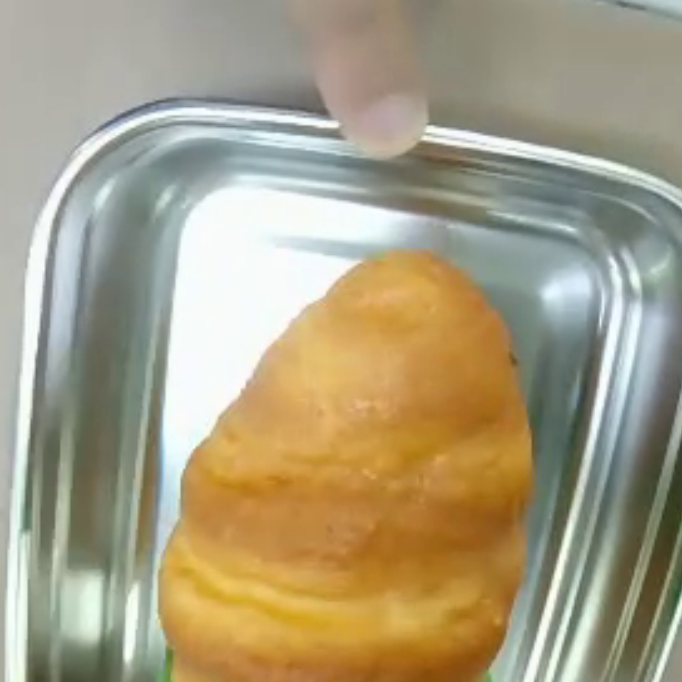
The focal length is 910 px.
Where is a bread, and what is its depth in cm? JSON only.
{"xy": [344, 557], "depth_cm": 10.2}
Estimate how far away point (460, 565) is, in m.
0.105
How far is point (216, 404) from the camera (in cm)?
21.3
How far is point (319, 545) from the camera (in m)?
0.102
